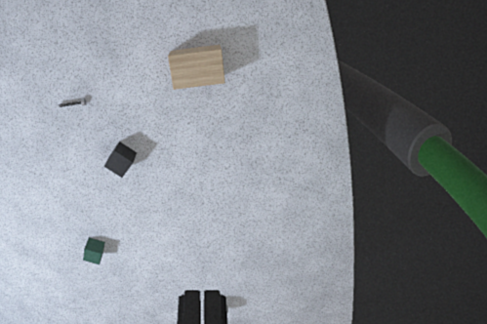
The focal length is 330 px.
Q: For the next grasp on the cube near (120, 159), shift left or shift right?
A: left
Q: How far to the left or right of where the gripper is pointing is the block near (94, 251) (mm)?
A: left: 172
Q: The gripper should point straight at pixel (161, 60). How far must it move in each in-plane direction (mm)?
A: left: 48; up: 19
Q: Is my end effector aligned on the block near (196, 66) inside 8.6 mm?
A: no
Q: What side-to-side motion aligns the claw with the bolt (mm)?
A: left: 152
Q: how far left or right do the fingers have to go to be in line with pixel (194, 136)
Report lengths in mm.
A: left: 9
